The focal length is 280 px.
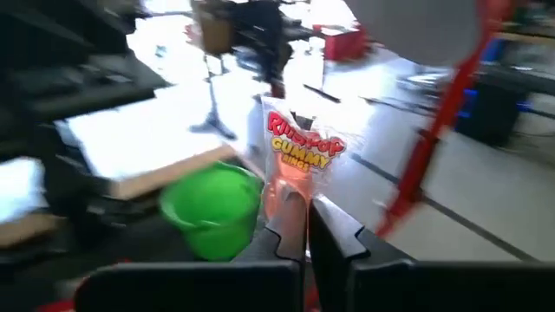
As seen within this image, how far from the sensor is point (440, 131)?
279mm

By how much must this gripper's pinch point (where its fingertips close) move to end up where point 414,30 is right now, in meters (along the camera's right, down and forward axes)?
(0.083, -0.108, 0.089)

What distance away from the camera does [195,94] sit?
3.466 metres

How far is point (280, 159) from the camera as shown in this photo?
104 millimetres

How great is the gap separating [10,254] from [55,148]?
0.787ft

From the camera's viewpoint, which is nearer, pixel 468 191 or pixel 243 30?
pixel 468 191

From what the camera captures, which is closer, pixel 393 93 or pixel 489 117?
pixel 489 117

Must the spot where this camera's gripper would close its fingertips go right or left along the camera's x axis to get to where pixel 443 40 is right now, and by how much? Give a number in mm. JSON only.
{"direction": "right", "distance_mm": 92}

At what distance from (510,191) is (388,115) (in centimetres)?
133.4

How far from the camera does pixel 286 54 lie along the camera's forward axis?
2718 millimetres

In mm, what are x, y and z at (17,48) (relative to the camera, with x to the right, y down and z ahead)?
(-146, -59, 153)

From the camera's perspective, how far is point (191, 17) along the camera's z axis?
2.165 metres

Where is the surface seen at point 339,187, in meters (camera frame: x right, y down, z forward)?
(0.409, 0.229, 2.044)

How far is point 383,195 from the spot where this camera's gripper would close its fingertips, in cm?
199.9

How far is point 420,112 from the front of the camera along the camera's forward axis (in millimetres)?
3088

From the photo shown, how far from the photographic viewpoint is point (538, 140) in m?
2.551

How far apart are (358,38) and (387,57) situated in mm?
690

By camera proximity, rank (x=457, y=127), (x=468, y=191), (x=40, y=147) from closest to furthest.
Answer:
(x=40, y=147)
(x=468, y=191)
(x=457, y=127)

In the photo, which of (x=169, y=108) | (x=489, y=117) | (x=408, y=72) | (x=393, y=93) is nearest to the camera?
(x=489, y=117)

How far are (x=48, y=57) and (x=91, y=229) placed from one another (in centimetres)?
52.8

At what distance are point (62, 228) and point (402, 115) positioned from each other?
304.5cm

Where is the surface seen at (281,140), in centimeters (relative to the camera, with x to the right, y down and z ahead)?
(-0.1, -0.6, 10.3)

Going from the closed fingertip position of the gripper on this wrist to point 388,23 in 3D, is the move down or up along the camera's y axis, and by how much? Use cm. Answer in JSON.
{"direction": "up", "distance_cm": 12.1}

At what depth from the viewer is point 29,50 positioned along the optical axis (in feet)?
0.501

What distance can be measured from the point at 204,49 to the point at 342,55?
2.786 metres

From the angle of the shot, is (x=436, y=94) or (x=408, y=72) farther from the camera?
(x=408, y=72)

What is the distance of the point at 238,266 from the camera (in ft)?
0.118
